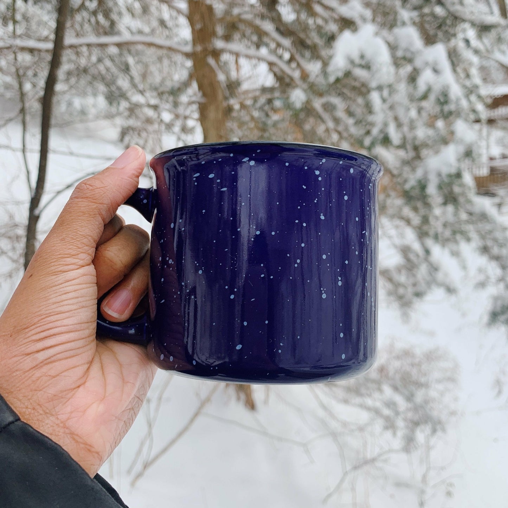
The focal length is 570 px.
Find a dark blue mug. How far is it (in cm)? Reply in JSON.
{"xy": [259, 263], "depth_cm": 22.6}
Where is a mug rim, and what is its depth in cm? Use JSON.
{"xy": [274, 142], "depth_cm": 22.5}
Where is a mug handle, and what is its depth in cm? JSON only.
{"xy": [139, 322], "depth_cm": 26.8}
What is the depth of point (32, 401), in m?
0.251
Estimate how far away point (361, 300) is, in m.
0.242
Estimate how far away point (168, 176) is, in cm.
24.4
